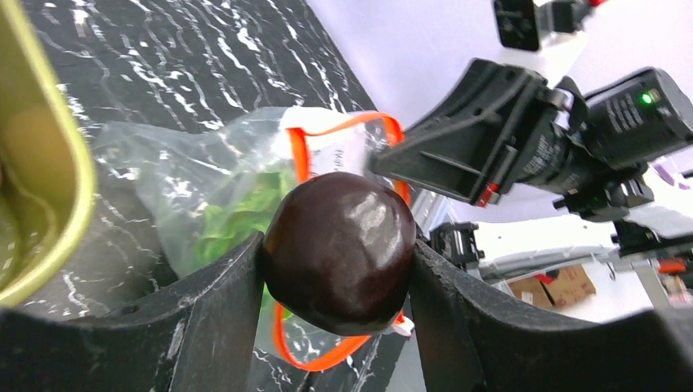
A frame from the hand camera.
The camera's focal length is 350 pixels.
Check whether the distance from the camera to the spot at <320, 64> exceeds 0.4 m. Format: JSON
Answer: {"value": true}
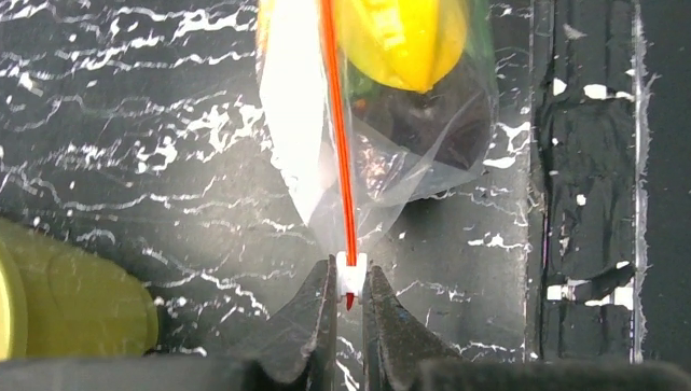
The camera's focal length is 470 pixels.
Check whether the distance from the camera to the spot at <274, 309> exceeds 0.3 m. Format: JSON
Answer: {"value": true}
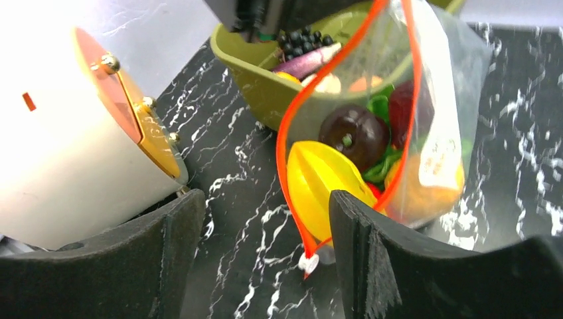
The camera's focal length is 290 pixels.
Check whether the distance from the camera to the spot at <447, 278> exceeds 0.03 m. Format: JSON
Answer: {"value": true}
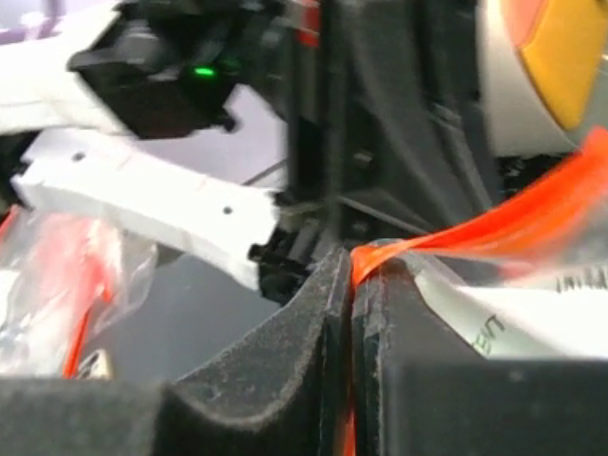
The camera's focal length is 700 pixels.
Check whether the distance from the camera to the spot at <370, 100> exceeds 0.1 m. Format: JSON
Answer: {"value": true}
